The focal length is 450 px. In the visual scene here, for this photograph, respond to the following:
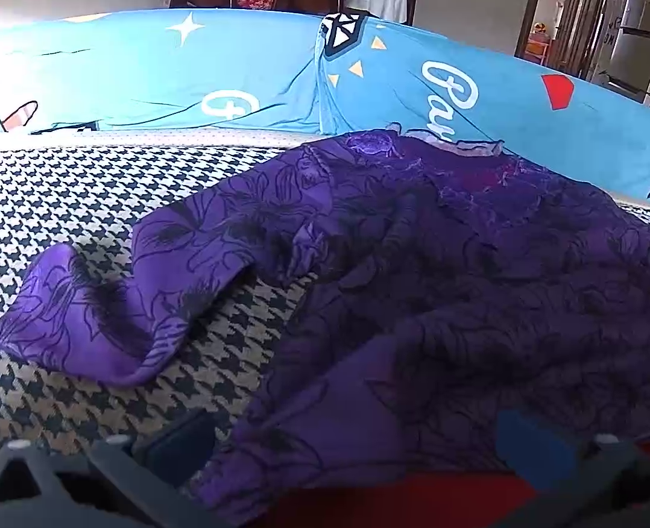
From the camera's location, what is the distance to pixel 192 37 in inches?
20.89

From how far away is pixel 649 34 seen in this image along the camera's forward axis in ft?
5.87

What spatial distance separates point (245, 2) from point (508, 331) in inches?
71.48

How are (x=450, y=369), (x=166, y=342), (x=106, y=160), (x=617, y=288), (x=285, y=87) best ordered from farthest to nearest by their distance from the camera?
(x=285, y=87) → (x=106, y=160) → (x=617, y=288) → (x=450, y=369) → (x=166, y=342)

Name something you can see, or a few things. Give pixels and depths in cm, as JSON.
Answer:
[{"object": "blue backrest", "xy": [169, 67], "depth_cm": 53.9}]

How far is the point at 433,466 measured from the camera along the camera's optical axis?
0.710 feet

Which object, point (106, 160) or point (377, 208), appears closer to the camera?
point (377, 208)

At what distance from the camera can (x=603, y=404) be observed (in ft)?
0.85

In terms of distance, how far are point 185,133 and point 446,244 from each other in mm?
362

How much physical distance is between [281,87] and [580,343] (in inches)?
18.17

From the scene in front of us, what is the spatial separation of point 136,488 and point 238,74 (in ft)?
1.86

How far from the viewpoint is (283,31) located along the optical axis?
0.54 m

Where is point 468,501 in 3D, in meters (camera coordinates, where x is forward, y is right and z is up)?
(0.199, 0.073, -0.121)

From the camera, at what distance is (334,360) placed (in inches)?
10.21

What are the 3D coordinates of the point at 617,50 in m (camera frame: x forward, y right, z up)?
(2.210, 1.824, 1.443)

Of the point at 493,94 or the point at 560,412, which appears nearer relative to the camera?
the point at 560,412

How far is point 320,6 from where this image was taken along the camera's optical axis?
63.91 inches

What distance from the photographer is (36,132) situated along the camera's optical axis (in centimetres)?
53.5
